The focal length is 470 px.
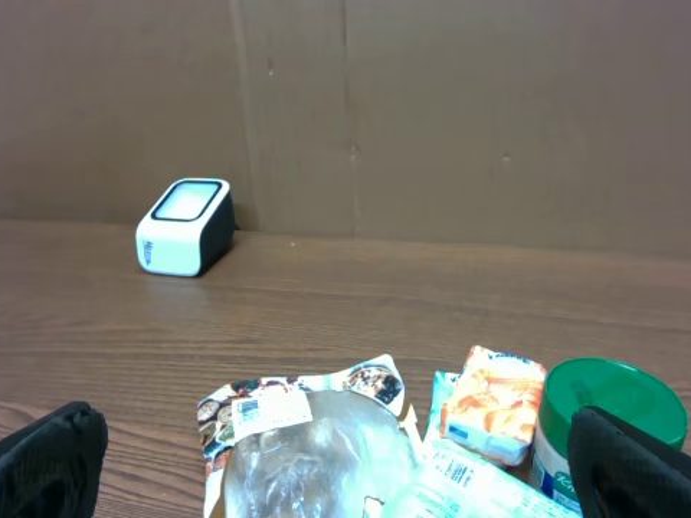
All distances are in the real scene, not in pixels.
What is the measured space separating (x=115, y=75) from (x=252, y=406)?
0.579 m

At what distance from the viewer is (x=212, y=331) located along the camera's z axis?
1.521 feet

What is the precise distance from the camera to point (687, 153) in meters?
0.518

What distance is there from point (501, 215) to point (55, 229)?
2.273ft

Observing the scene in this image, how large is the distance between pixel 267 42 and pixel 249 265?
284 mm

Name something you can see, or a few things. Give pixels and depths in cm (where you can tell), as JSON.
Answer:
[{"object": "green-lidded jar", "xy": [631, 386], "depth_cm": 24.5}, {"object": "clear snack bag", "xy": [307, 430]}, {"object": "orange carton", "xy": [494, 403], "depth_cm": 28.6}, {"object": "scanner", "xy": [184, 228], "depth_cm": 55.9}]

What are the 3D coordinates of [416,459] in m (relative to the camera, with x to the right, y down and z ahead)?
(0.043, 0.122, 0.283)

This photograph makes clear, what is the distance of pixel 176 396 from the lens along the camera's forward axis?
0.380 metres

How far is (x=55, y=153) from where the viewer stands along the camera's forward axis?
30.01 inches

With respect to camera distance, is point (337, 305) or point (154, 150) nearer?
point (337, 305)

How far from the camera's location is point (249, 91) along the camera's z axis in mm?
623

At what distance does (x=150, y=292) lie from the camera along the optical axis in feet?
1.782

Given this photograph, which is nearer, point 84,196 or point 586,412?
point 586,412

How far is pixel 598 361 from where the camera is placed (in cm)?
26.2

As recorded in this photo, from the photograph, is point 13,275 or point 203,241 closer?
point 203,241

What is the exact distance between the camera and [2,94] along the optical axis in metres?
0.742

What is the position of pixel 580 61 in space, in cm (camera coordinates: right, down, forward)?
(25.8, -21.7, 50.8)

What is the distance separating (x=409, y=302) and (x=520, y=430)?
237 mm
